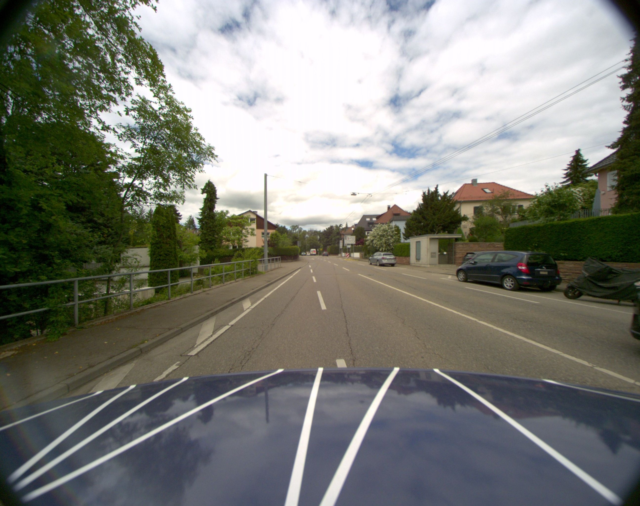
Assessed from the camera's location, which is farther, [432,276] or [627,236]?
[432,276]

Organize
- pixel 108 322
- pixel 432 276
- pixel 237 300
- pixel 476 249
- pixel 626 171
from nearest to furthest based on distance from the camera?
pixel 108 322 → pixel 237 300 → pixel 626 171 → pixel 432 276 → pixel 476 249

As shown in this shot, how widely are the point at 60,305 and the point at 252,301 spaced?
460 cm

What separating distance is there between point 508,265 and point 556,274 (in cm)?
147

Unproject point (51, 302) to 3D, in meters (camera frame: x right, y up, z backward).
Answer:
(-5.24, -0.91, -4.37)

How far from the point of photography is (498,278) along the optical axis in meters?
9.16

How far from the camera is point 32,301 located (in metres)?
4.31

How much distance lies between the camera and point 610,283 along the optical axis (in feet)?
21.4

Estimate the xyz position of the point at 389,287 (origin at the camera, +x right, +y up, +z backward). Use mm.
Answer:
(3085, -1437, -10151)

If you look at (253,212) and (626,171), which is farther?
(253,212)

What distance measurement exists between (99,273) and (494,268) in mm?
13358

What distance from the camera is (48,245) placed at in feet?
14.0

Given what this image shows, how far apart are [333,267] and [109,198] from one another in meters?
18.7

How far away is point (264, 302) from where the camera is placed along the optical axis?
791cm

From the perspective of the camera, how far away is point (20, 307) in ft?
13.7

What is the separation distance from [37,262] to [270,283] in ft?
27.3

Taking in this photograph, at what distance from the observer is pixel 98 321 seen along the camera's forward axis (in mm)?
5592

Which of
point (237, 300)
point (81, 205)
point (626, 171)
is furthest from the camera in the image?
point (626, 171)

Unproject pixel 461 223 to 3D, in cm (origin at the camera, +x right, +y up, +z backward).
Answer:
(1814, 408, -2913)

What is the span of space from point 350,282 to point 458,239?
14792 mm

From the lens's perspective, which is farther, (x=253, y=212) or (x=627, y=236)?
(x=253, y=212)

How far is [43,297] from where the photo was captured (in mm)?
4264

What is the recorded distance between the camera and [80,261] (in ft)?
15.6
